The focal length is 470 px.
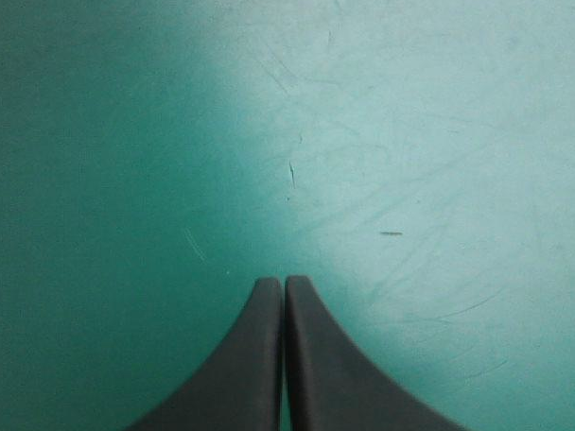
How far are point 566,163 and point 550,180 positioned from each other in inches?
0.41

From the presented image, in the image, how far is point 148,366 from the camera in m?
0.204

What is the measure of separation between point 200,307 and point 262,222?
0.046m

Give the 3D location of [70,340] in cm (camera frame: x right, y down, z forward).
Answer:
(-9.5, 5.5, 20.8)

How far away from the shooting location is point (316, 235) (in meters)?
0.208

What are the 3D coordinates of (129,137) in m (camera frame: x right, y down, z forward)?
(-0.076, -0.037, 0.221)

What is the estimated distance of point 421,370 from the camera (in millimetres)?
197

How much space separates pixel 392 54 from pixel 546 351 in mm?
143

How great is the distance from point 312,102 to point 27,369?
17.3 cm

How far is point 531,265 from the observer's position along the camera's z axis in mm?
200

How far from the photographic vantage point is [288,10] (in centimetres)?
22.6

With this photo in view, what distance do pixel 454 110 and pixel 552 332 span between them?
0.101 meters

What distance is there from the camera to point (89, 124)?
0.734 ft

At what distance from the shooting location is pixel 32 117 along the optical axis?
0.742 ft

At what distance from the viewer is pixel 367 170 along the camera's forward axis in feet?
0.691

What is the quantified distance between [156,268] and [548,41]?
206 millimetres

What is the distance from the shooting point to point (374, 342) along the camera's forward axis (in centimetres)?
19.9

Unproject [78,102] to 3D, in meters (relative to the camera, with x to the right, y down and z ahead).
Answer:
(-0.102, -0.055, 0.226)
